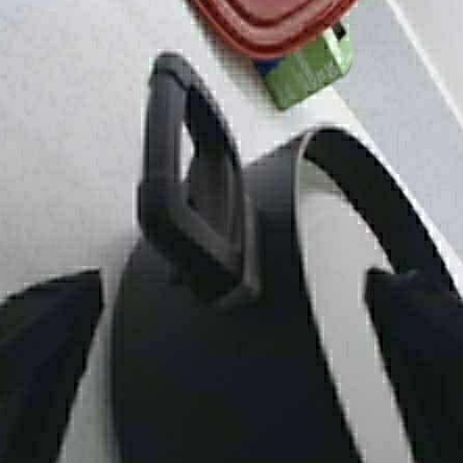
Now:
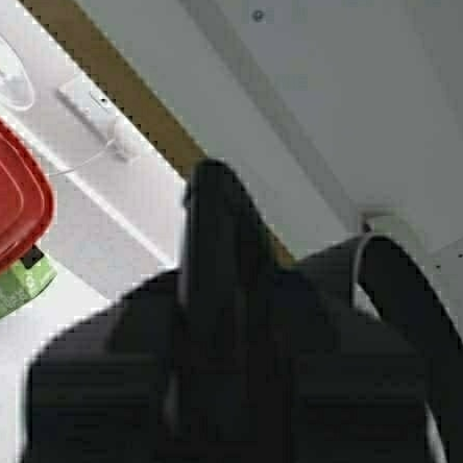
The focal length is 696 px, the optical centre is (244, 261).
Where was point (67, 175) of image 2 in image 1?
out of view
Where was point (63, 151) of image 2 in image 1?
out of view
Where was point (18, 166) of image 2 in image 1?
out of view
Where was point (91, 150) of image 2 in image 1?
out of view
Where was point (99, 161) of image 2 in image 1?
out of view
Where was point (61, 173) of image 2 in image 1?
out of view
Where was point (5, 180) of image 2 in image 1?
out of view
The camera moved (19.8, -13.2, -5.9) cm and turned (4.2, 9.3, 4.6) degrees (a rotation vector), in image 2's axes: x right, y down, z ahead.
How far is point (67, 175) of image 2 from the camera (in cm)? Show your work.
Match in image 1: out of view, so can't triangulate
Depth by eye ≈ 74.4 cm
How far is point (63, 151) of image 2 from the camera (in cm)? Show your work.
Match in image 1: out of view, so can't triangulate
Depth by eye ≈ 73.1 cm
